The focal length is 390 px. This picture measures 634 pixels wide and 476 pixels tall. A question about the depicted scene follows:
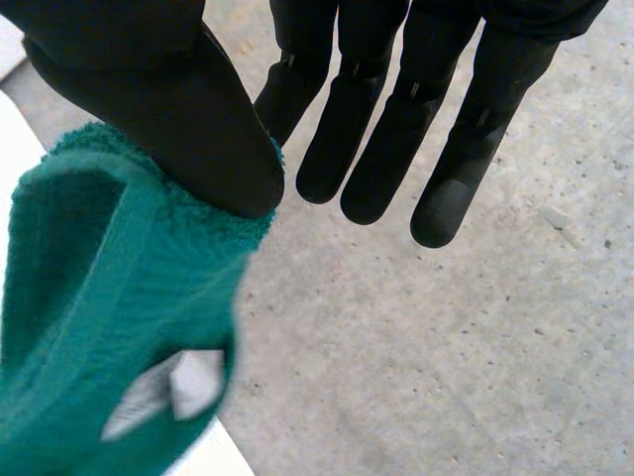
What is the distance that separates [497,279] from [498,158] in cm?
17.9

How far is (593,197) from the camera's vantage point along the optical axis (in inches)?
21.33

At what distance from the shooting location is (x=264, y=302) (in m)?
0.612

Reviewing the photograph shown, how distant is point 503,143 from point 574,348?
302mm

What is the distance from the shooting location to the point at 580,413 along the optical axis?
0.505 metres

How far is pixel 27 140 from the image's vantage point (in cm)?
71.0

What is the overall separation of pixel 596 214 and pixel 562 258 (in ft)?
0.256

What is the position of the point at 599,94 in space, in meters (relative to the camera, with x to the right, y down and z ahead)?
(0.416, -0.204, 0.562)

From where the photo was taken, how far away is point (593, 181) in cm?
54.5

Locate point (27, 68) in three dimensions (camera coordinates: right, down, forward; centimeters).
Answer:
(-58.1, -33.6, 78.4)

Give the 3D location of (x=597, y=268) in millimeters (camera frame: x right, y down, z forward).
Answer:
(388, 46, 527)

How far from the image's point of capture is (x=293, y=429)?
0.573 metres

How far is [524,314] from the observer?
536 mm

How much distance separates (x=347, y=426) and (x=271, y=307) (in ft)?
0.669

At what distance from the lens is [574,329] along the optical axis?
521 millimetres

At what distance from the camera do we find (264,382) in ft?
1.945

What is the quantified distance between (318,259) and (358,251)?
0.062 m

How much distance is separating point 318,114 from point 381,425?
0.485 meters
